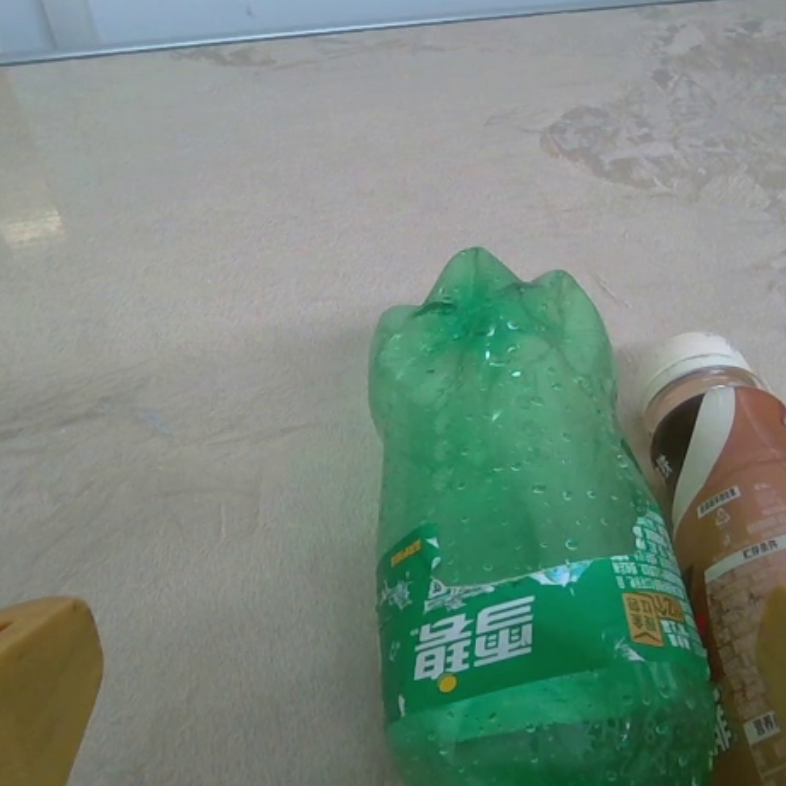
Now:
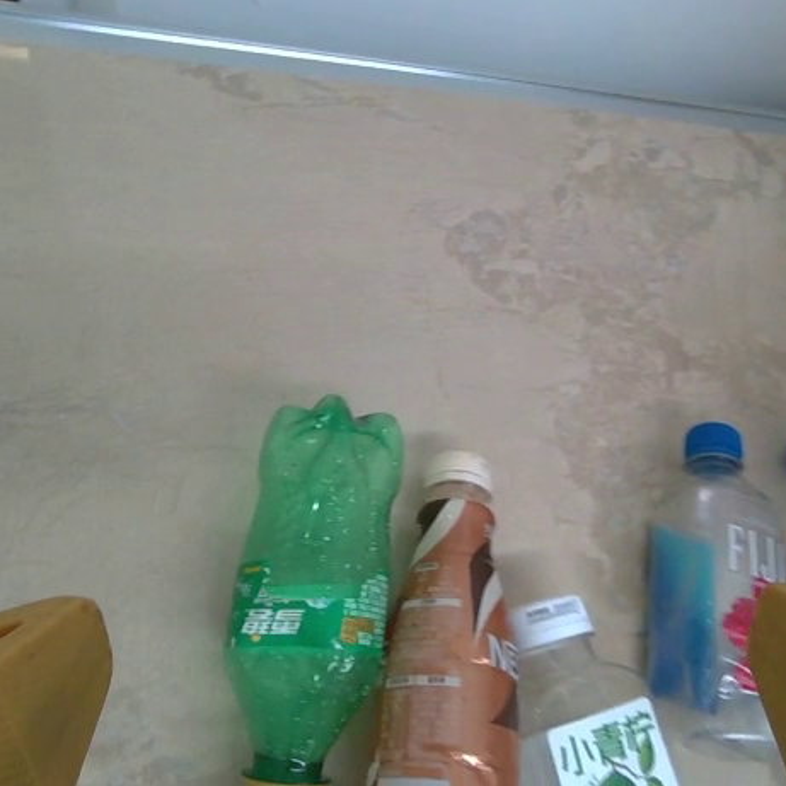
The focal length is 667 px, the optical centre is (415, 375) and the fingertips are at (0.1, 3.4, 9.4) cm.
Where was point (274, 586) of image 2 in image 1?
[456, 570]
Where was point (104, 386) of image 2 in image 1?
[122, 380]
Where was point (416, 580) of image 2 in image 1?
[712, 527]
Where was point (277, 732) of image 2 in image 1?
out of view
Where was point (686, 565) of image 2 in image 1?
out of view
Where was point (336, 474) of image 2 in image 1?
[513, 352]
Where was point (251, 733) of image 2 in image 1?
out of view
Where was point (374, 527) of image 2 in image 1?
[612, 427]
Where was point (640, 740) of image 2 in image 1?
out of view
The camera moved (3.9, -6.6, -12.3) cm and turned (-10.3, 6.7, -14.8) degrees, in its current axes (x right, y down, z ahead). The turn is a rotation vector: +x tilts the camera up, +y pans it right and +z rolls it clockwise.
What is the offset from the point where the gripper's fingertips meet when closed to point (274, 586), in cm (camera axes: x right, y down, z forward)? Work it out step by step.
In image 1: (456, 570)
Lens distortion: small
Corrected for the turn = (456, 570) rotated by (10.3, -6.7, 14.8) degrees = (344, 441)
Disparity in y = 441 - 586 = -145 px
Pixels from centre = 441 - 375 = 66 px
Depth = (focal length · move down - pixels from centre · move ahead) / disparity = (667 · (-6.6) - 66 · (-12.3)) / (-145) = (-4402.2 - (-811.8)) / (-145) = -3590.4 / (-145) = 24.8 cm
Right of the camera = (x - centre x) · depth / focal length = (274 - 415) · 24.8 / 667 = -5.2 cm
Down from the camera = (y - centre y) · depth / focal length = (586 - 375) · 24.8 / 667 = 7.8 cm
Offset = (right, down, depth) - fingertips = (-5.2, 7.8, 24.8) - (0.1, 3.4, 9.4) = (-5.3, 4.4, 15.4) cm
Between the fingers? no
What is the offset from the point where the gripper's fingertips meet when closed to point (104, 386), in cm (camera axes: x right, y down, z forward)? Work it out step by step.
In image 1: (122, 380)
Lens distortion: small
Corrected for the turn = (122, 380) rotated by (10.3, -6.7, 14.8) degrees = (40, 164)
Disparity in y = 164 - 386 = -222 px
Pixels from centre = 164 - 375 = -211 px
Depth = (focal length · move down - pixels from centre · move ahead) / disparity = (667 · (-6.6) - (-211) · (-12.3)) / (-222) = (-4402.2 - 2595.3) / (-222) = -6997.5 / (-222) = 31.5 cm
Right of the camera = (x - centre x) · depth / focal length = (104 - 415) · 31.5 / 667 = -14.7 cm
Down from the camera = (y - centre y) · depth / focal length = (386 - 375) · 31.5 / 667 = 0.5 cm
Offset = (right, down, depth) - fingertips = (-14.7, 0.5, 31.5) - (0.1, 3.4, 9.4) = (-14.8, -2.9, 22.1) cm
Between the fingers? no
